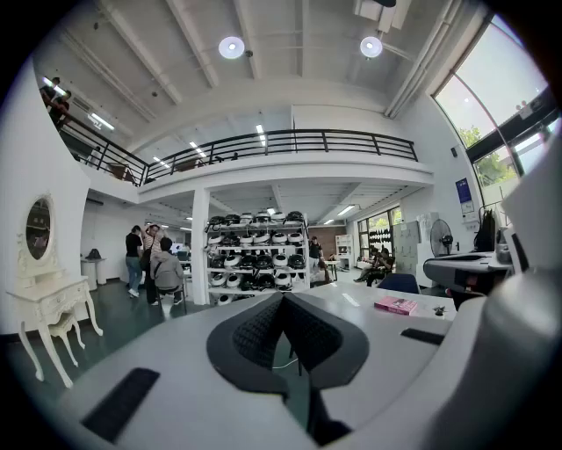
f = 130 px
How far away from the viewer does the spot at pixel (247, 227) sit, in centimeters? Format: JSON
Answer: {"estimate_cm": 254.1}
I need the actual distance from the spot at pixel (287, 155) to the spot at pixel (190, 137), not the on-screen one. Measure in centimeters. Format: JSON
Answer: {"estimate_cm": 609.3}
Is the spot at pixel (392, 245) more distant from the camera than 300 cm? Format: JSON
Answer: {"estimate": true}
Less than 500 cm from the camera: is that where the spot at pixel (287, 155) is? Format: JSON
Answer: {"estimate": true}
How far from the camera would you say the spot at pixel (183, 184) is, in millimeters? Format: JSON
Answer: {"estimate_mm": 2633}
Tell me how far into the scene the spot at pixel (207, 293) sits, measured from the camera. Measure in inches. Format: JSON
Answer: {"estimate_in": 95.5}
